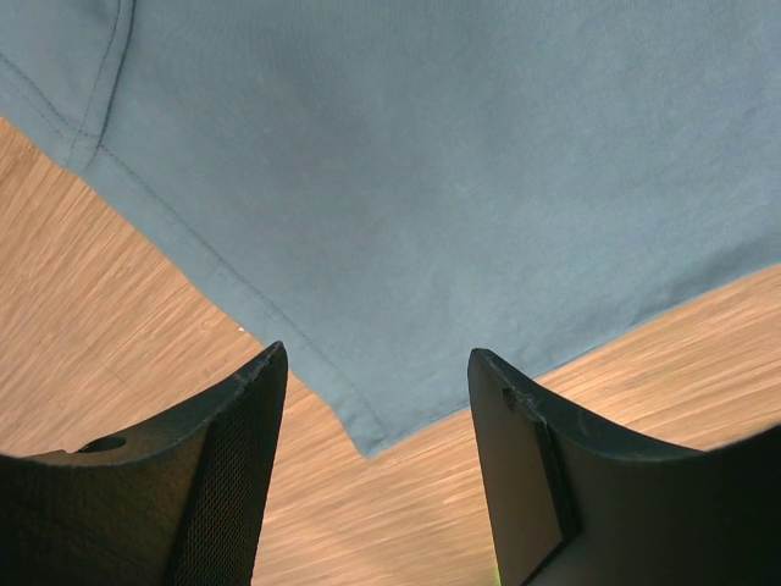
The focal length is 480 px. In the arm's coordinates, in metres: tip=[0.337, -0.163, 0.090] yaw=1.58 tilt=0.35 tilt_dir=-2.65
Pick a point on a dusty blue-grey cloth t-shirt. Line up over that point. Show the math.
Dusty blue-grey cloth t-shirt: at (399, 183)
Where the gripper would land: (411, 244)
Gap right in the picture ≈ -0.005 m
Gap up in the picture ≈ 0.028 m
Picture right, in the arm's axes = (cos(yaw), sin(yaw)) = (cos(1.58), sin(1.58)) = (-0.009, 1.000)
Picture up, in the arm's axes = (-sin(yaw), cos(yaw)) = (-1.000, -0.009)
Move = gap right · picture right + gap up · picture up = -0.005 · (-0.009, 1.000) + 0.028 · (-1.000, -0.009) = (-0.028, -0.005) m
New position = tip + move = (0.337, -0.163) + (-0.028, -0.005) = (0.309, -0.168) m
Length of the move = √((-0.028)² + (-0.005)²) = 0.028 m
Already lined up (within 0.02 m)? 0.028 ≥ 0.02, so no
